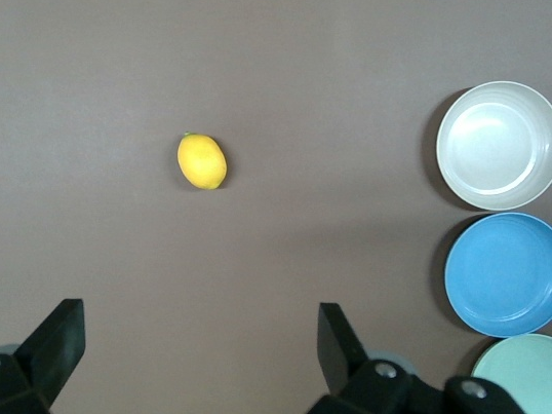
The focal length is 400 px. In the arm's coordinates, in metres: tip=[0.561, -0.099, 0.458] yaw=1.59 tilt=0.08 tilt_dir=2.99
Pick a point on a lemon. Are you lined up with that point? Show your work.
Lemon: pixel (201, 161)
Spot straight below the gripper: (217, 208)
Gap right in the image ≈ -0.020 m
Gap up in the image ≈ 0.072 m
Image right, in the arm's axes = (cos(yaw), sin(yaw)) = (cos(1.59), sin(1.59)) = (-0.019, 1.000)
Image up, in the arm's axes = (-sin(yaw), cos(yaw)) = (-1.000, -0.019)
Move = gap right × image right + gap up × image up = -0.020 × (-0.019, 1.000) + 0.072 × (-1.000, -0.019) = (-0.072, -0.021) m
Goal = tip + move = (0.561, -0.099) + (-0.072, -0.021) = (0.489, -0.120) m
Length of the move = √((-0.072)² + (-0.021)²) = 0.075 m
Lined up (within 0.02 m)? 0.075 ≥ 0.02, so no
